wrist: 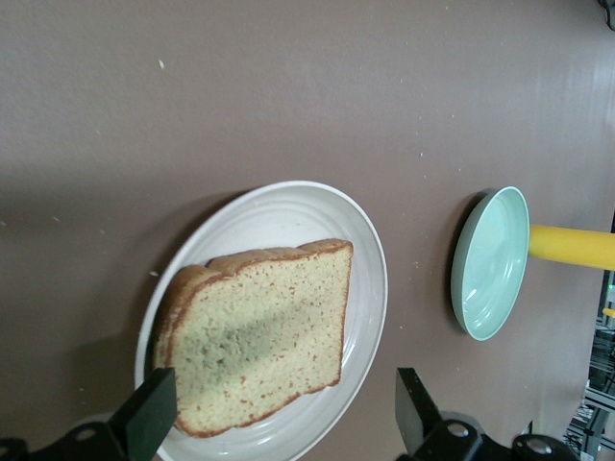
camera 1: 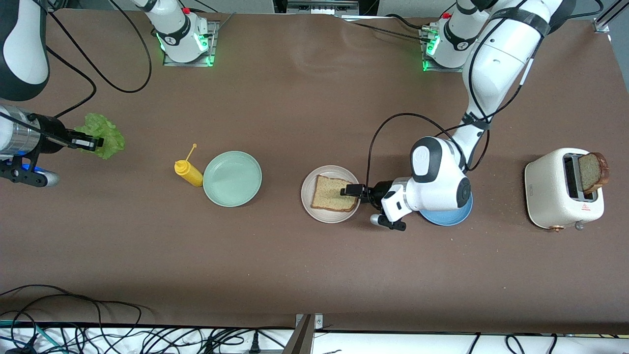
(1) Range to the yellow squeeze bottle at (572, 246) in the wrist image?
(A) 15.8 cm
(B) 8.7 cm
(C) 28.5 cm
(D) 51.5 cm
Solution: D
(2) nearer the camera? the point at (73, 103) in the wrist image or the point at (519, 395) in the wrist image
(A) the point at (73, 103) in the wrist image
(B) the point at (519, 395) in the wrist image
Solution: A
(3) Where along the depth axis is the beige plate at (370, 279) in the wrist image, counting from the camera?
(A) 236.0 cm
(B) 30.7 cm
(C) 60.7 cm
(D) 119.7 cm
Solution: B
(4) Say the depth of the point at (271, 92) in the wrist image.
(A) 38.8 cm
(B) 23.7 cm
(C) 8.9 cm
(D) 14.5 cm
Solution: B
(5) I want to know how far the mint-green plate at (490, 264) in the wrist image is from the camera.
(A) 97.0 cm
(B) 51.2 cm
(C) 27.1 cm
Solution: B
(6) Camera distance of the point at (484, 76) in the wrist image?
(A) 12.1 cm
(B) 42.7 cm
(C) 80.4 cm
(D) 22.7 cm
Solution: B
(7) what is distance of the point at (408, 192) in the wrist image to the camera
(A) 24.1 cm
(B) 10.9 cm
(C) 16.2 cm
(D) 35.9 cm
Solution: D
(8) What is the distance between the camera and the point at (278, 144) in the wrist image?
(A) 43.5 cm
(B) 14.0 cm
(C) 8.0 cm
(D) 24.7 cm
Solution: D
